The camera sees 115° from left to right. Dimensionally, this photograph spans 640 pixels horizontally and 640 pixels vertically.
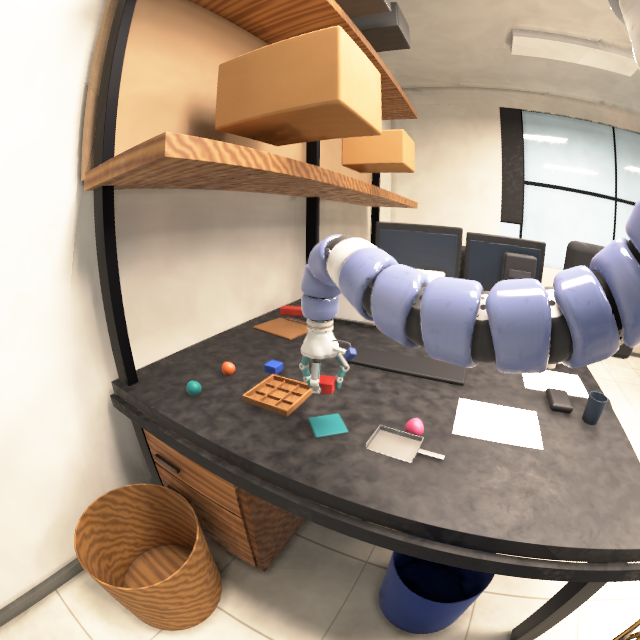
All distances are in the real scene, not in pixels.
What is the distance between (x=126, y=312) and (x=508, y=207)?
4002 millimetres

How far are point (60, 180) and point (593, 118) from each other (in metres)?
4.955

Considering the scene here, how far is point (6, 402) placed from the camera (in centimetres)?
64.7

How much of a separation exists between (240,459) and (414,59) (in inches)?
151.76

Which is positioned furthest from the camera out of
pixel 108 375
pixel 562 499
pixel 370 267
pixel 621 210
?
pixel 621 210

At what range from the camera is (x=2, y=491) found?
0.585 meters

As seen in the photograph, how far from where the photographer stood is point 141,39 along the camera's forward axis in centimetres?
73.5

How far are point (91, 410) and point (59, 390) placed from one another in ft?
0.538

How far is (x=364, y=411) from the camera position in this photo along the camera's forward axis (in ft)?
2.941

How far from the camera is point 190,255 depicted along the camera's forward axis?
133.0cm

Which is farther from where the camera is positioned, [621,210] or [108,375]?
[621,210]

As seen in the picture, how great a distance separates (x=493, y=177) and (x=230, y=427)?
13.006 feet

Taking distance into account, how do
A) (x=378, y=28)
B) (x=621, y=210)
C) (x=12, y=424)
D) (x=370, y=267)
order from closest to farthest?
1. (x=370, y=267)
2. (x=12, y=424)
3. (x=378, y=28)
4. (x=621, y=210)

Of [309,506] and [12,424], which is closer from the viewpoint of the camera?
[309,506]

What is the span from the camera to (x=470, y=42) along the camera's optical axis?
196.4cm

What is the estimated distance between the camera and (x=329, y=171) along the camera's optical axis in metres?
1.220

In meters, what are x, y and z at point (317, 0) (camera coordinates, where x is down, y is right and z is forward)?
(-1.451, -0.011, 0.924)

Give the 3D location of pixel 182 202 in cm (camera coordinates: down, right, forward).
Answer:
(-50.9, -59.6, 122.7)

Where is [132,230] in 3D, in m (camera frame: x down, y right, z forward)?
(-0.342, -0.717, 1.040)

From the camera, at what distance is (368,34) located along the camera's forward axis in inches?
55.41

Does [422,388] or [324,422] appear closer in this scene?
[324,422]

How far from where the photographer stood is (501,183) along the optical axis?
3.213 meters

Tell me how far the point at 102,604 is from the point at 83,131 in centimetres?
177.9
